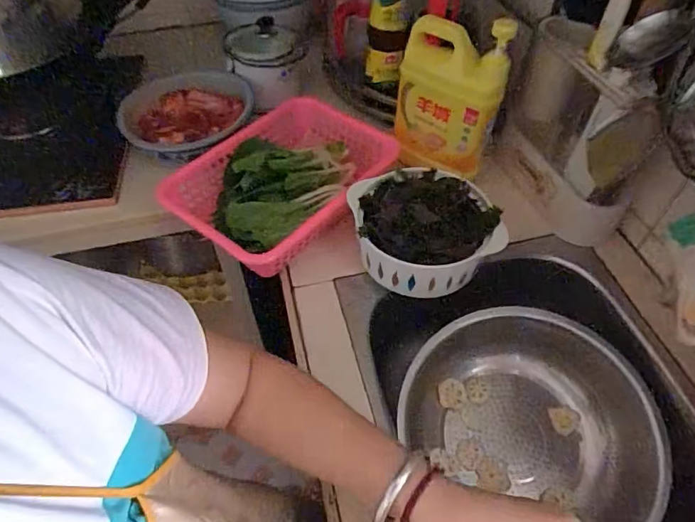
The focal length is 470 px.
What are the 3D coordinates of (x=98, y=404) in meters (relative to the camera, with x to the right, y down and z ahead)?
(-0.129, 0.074, 0.246)

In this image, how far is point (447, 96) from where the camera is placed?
65.7 cm

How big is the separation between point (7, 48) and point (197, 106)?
10.77 inches

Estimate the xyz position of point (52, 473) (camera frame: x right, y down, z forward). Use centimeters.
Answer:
(-13.6, 9.8, 21.8)

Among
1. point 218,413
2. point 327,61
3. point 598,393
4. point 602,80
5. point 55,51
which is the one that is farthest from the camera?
point 327,61

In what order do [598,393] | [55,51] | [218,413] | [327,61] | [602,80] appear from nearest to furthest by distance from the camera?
1. [218,413]
2. [602,80]
3. [598,393]
4. [55,51]
5. [327,61]

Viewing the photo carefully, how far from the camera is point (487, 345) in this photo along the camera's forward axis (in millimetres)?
649

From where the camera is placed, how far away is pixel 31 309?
0.225 metres

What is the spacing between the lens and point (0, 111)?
68.2 centimetres

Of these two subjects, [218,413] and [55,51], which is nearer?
[218,413]

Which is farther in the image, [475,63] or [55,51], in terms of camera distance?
[55,51]

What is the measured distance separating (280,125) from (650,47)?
0.486 metres

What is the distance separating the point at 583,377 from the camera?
0.621 m

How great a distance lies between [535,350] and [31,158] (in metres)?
0.787

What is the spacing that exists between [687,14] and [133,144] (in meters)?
0.702

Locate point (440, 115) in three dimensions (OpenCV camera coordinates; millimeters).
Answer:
(133, -209, 680)

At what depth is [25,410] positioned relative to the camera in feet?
0.699

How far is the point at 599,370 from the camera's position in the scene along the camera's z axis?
1.998 feet

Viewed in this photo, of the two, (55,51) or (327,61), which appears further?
(327,61)

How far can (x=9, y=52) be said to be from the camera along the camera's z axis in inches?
26.74

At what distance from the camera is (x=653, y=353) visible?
568mm

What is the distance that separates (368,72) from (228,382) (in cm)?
67.0

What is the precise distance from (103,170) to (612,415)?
2.669 ft
